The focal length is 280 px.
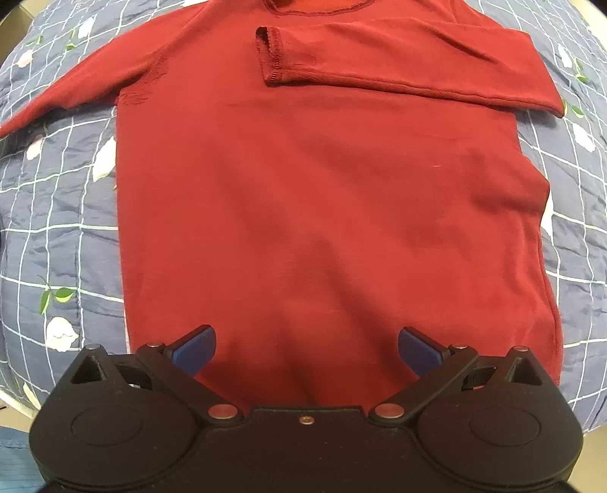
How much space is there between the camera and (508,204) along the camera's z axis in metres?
0.196

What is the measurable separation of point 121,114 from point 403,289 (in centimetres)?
31.6

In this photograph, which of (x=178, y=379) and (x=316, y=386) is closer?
(x=178, y=379)

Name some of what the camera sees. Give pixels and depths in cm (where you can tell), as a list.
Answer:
- blue checked bedspread (57, 212)
- red shirt (315, 212): 19.9 cm

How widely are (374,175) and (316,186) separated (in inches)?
1.76

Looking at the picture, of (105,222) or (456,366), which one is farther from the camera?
(105,222)

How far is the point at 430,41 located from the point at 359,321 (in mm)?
289

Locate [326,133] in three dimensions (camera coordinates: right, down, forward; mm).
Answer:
(15, -100, 206)

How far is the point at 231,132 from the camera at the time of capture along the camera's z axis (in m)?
0.210

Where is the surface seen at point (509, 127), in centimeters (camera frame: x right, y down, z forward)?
(20.0, -13.4, 20.5)

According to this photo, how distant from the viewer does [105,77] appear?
21.5 centimetres

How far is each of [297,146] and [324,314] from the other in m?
0.126

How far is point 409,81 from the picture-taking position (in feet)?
0.671

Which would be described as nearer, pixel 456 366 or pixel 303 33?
pixel 456 366

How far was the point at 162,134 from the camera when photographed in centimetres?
21.6

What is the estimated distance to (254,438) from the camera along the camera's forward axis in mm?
49

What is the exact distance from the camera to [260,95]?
21.2cm

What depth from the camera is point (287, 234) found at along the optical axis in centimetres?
19.7
